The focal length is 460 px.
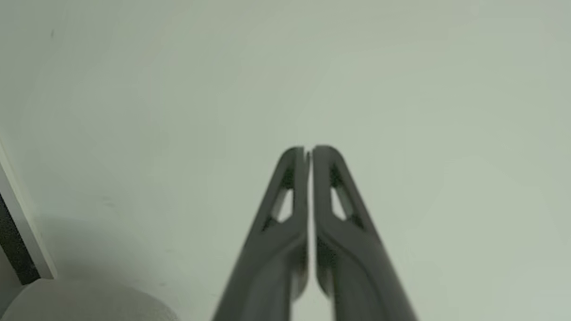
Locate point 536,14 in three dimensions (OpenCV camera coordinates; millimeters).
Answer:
(309, -179, 538)

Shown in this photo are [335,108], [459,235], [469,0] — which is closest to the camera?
[469,0]

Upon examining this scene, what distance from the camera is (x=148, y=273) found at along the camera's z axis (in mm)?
842

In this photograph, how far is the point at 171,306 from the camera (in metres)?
0.894

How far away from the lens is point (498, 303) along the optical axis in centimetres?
85.3

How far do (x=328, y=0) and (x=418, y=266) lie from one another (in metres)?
0.497

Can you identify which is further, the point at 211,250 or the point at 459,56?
the point at 211,250

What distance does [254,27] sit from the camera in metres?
0.560

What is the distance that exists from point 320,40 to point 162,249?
1.512 ft

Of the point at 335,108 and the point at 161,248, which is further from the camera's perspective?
the point at 161,248

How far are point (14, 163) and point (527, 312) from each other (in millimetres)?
926

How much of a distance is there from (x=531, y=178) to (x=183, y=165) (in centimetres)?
52.3

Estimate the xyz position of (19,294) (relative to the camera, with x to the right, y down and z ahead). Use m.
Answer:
(-0.407, 0.204, 0.722)

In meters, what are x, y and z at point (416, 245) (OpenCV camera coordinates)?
(0.220, 0.141, 0.777)

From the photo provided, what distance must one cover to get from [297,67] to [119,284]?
545 millimetres

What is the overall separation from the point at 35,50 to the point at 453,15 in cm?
53.5

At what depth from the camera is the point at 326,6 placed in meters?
0.540

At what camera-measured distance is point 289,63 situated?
58.7cm

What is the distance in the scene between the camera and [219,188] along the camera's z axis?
2.351ft

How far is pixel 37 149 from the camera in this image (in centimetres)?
68.7

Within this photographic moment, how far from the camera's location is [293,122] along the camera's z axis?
0.642m

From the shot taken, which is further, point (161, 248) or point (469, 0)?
point (161, 248)

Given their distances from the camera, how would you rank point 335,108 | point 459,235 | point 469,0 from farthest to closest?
point 459,235
point 335,108
point 469,0
